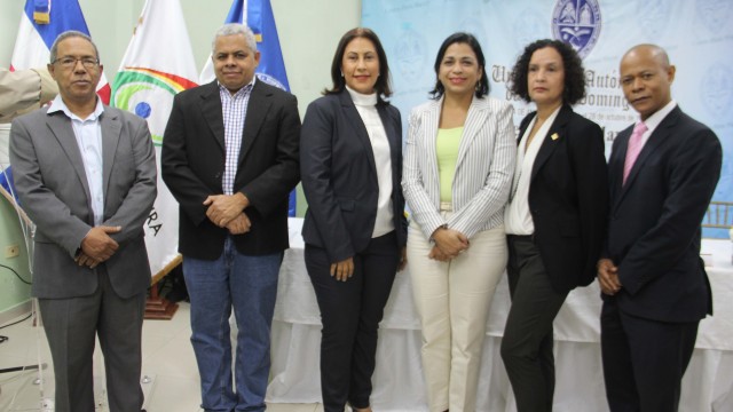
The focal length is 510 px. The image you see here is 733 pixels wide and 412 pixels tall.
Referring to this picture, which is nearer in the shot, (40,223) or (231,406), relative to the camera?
(40,223)

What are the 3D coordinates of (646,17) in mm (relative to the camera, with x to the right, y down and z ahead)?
(2022, -1360, 3713)

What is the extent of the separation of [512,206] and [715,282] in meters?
0.93

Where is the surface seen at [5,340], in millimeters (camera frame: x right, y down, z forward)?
(-2126, 792, 3025)

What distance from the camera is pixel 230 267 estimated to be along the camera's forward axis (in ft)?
6.45

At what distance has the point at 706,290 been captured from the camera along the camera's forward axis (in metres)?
1.55

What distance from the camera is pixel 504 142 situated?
70.7 inches

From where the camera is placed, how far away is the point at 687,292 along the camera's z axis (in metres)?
1.51

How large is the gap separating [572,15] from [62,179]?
3.50 metres

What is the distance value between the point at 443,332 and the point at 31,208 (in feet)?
4.76

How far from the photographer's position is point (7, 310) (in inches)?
132

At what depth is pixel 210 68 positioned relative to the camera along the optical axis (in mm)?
3477

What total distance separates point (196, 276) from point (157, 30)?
2115 millimetres

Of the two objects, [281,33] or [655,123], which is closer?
[655,123]

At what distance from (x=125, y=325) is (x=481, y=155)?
1.40 metres

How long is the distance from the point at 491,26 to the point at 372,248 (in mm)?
2564

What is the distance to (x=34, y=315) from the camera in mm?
2660

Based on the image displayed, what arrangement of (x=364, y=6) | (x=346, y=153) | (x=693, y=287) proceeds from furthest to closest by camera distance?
(x=364, y=6), (x=346, y=153), (x=693, y=287)

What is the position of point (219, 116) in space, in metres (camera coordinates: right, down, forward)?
(-0.54, -0.33, 1.90)

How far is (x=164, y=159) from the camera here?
1896 mm

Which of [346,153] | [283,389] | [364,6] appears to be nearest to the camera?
[346,153]

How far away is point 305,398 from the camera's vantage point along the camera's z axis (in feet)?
7.74
